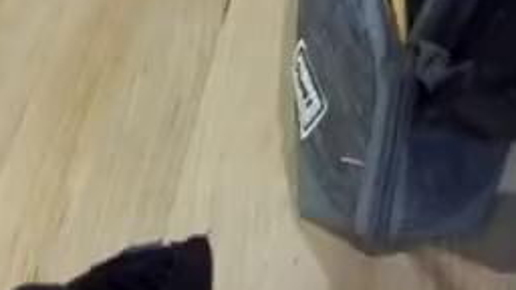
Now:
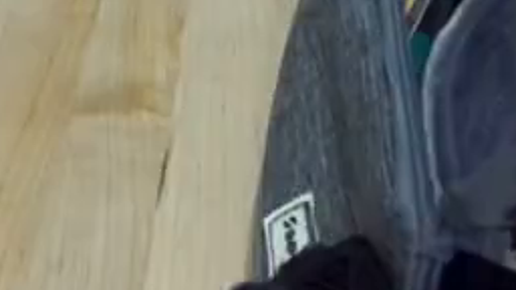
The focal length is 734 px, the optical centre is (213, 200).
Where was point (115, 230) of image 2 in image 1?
[187, 43]
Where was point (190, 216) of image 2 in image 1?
[246, 33]
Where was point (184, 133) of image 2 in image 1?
out of view
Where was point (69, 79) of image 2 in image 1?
out of view
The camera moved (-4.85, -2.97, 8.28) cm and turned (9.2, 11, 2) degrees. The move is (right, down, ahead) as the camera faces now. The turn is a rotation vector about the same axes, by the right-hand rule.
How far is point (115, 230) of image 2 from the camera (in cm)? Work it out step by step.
In image 1: (187, 43)
Lens distortion: small
With the camera's turn undone = (187, 43) rotated by (-9.2, -11, -2) degrees = (41, 164)
Parallax in x = 41 − 115 = -74 px
Pixels from centre = 41 − 213 = -172 px
Depth = (focal length × move right − pixels from centre × move ahead) / parallax = (734 × (-4.85) − (-172) × 8.28) / (-74) = (-3559.9 − (-1424.16)) / (-74) = -2135.74 / (-74) = 28.9 cm
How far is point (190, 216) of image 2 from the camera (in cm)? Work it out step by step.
In image 1: (246, 33)
Lens distortion: small
With the camera's turn undone = (246, 33) rotated by (-9.2, -11, -2) degrees = (101, 154)
Parallax in x = 101 − 190 = -89 px
Pixels from centre = 101 − 213 = -112 px
Depth = (focal length × move right − pixels from centre × move ahead) / parallax = (734 × (-4.85) − (-112) × 8.28) / (-89) = (-3559.9 − (-927.36)) / (-89) = -2632.54 / (-89) = 29.6 cm
